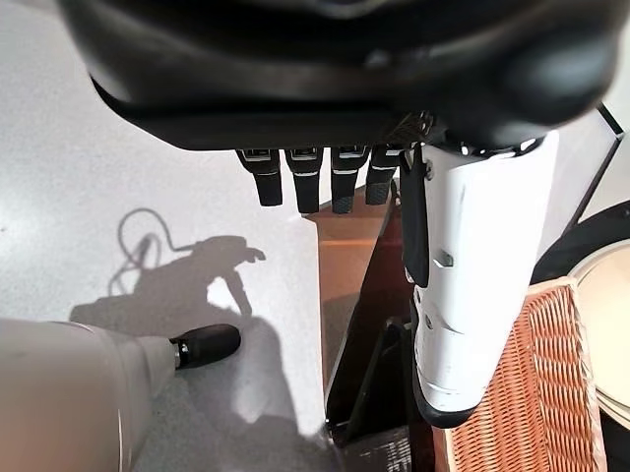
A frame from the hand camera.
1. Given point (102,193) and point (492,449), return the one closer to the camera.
The nearer one is point (492,449).
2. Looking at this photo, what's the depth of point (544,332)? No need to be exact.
It's roughly 42 cm from the lens.
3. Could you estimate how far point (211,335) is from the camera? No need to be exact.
55 cm or so.
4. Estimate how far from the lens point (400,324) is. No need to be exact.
Roughly 38 cm from the viewpoint.
